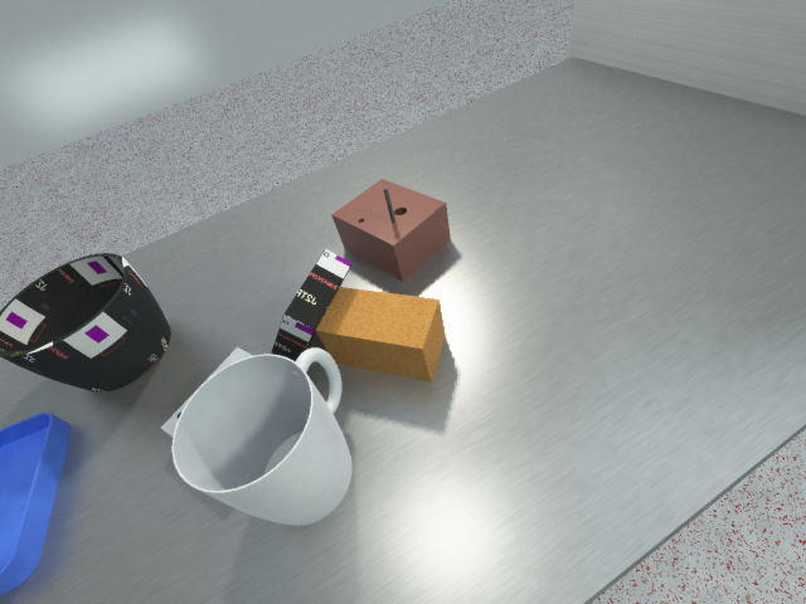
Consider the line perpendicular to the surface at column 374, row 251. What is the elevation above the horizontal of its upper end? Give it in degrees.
around 0 degrees
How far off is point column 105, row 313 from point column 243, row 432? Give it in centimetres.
around 18 centimeters
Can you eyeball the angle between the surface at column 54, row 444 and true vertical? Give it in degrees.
around 0 degrees
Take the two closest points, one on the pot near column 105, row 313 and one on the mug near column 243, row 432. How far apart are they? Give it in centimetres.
around 17 centimeters
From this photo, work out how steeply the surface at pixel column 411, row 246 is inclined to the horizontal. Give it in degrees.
around 90 degrees
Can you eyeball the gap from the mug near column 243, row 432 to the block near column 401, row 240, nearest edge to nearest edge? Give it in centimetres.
around 14 centimeters
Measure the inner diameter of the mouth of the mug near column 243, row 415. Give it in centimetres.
around 8 centimeters
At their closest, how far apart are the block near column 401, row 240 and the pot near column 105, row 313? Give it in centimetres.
around 21 centimeters
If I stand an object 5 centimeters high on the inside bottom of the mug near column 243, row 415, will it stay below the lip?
yes
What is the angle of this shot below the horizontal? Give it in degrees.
around 47 degrees
